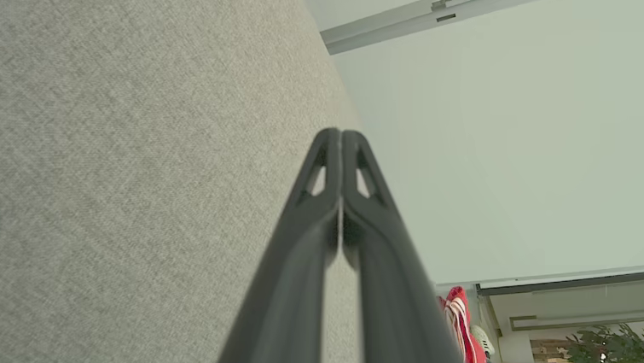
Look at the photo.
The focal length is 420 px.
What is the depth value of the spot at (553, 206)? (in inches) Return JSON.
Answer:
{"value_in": 41}
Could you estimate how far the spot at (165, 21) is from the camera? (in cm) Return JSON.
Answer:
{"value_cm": 19}
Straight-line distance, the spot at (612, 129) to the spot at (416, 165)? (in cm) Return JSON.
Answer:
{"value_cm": 41}
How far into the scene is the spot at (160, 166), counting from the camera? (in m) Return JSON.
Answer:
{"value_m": 0.19}
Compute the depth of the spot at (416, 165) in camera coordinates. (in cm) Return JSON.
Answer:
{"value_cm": 99}
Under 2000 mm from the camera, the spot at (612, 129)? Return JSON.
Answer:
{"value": true}
